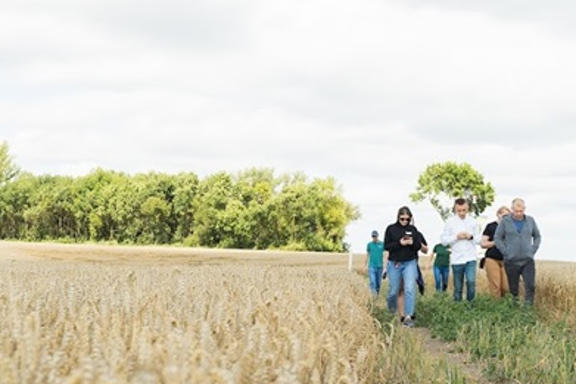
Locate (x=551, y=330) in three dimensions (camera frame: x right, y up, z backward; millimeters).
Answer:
(4335, -2281, -14188)

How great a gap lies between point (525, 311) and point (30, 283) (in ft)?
35.0

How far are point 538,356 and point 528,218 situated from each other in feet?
24.1

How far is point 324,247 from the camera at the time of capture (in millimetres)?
77989

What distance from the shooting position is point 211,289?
8278 mm

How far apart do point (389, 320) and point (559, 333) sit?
155 inches

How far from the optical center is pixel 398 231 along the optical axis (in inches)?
621

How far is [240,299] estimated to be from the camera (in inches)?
262

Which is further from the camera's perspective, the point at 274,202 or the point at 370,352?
the point at 274,202

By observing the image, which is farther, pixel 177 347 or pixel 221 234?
pixel 221 234

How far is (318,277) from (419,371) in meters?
6.12

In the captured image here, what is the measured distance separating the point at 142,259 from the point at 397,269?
1162 inches

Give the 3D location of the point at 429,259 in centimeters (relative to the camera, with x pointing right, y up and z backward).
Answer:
(673, -324, -4095)

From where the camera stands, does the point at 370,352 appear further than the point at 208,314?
Yes

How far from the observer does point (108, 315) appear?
4749mm

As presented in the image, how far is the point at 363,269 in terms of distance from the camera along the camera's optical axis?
39.7m

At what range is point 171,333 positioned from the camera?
3276 millimetres

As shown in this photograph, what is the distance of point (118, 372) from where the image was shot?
2.50 metres

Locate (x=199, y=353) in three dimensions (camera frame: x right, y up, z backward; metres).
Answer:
(-0.33, -0.60, -3.19)

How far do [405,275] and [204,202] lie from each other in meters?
63.5

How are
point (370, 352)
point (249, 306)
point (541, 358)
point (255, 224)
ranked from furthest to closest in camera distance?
point (255, 224), point (541, 358), point (370, 352), point (249, 306)

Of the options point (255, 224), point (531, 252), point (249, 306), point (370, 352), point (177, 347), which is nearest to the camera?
point (177, 347)

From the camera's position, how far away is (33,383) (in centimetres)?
250
